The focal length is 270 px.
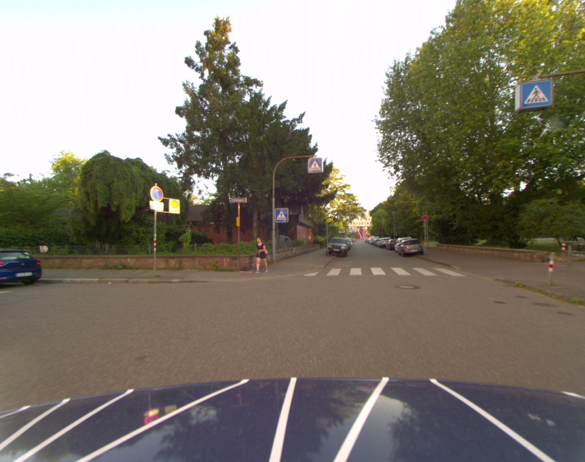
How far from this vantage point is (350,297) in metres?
7.36

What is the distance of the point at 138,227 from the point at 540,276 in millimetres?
18808

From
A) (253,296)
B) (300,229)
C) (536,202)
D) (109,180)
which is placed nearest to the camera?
(253,296)

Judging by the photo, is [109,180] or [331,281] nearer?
[331,281]

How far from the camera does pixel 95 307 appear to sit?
6.90 meters

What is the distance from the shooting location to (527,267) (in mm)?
12027

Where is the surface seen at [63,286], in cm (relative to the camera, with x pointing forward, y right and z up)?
(1064, -897, -219)

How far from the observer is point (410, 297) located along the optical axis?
284 inches

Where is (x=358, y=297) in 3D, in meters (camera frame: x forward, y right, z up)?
(7.30, 1.79, -1.82)

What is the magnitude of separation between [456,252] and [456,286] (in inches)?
638

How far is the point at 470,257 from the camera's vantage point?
57.8ft

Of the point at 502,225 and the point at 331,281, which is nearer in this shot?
the point at 331,281

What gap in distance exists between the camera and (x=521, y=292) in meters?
7.74

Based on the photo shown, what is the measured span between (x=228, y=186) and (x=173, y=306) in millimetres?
11667

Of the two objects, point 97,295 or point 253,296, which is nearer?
point 253,296

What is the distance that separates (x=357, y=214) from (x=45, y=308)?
149 ft

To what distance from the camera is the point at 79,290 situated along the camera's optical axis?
31.7 feet

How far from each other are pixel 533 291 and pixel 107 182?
16296mm

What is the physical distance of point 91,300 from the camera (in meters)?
7.69

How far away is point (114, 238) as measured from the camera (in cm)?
1646

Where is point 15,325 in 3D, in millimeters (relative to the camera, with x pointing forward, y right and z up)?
(5594, -5746, -1957)

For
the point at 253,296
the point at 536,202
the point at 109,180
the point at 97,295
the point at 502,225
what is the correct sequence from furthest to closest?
the point at 502,225 > the point at 536,202 > the point at 109,180 > the point at 97,295 > the point at 253,296

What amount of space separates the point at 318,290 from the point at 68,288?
9.60 m
